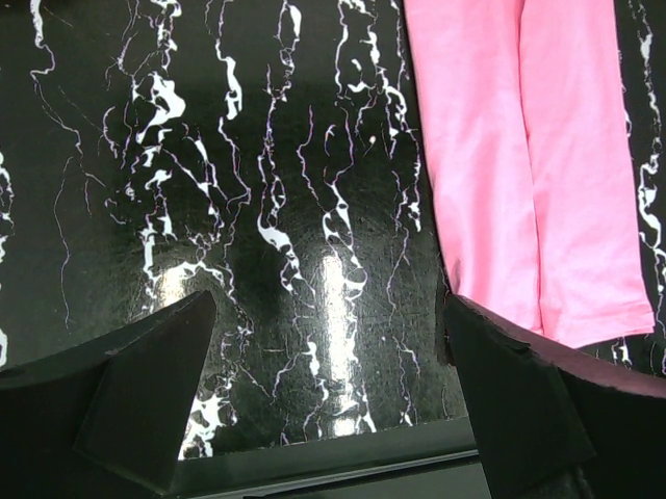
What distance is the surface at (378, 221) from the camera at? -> 0.358 m.
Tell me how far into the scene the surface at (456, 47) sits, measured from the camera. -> 0.374 m.
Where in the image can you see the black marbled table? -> (260, 156)
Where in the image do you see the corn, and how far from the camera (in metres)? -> No corn in view.
